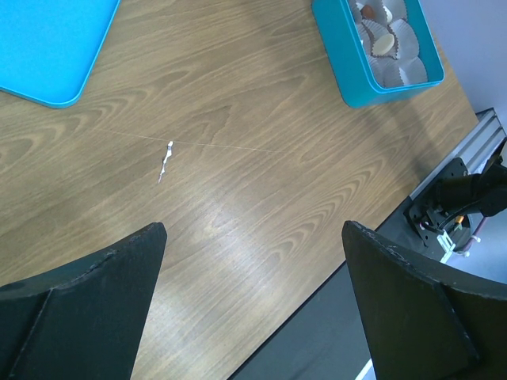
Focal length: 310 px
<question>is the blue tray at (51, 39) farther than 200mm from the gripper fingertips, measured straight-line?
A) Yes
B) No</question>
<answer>A)</answer>
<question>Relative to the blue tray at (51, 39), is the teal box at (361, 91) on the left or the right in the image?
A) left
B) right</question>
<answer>B)</answer>
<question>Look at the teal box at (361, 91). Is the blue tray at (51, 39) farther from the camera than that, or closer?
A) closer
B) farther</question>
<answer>A)</answer>
